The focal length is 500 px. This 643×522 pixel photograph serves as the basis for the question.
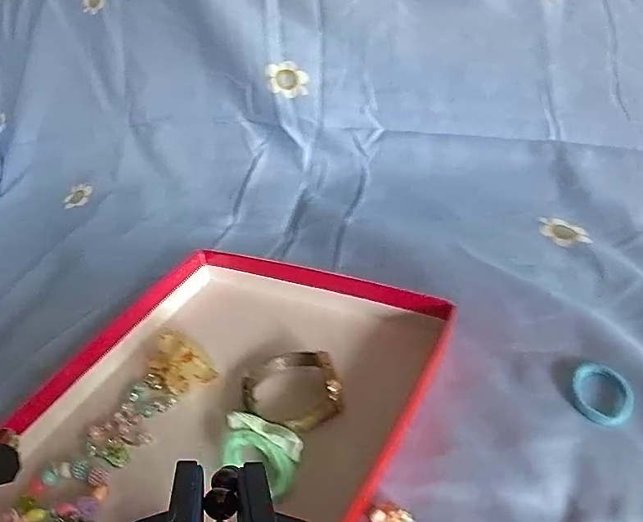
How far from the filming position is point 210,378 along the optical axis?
31.4 centimetres

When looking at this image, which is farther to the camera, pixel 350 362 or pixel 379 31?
pixel 379 31

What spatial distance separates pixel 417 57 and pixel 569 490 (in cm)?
44.5

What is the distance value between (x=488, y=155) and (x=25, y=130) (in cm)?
68.4

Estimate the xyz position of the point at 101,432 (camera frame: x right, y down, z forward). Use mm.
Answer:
(-135, 105, 277)

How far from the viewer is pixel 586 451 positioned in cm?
23.7

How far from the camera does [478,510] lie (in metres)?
0.220

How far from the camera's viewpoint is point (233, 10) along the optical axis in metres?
0.541

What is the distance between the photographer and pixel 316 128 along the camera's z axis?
53.9cm

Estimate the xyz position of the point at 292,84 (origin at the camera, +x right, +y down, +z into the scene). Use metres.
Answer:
(-0.025, -0.197, 0.538)

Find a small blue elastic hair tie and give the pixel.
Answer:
(602, 396)

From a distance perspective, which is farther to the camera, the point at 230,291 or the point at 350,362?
the point at 230,291

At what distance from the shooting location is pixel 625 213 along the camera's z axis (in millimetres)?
404

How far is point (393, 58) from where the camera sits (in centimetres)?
52.3

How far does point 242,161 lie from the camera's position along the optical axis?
0.564 meters

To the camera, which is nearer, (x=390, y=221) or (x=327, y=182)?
(x=390, y=221)

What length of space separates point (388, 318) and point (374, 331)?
0.048ft

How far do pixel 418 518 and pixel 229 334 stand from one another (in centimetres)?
19.2
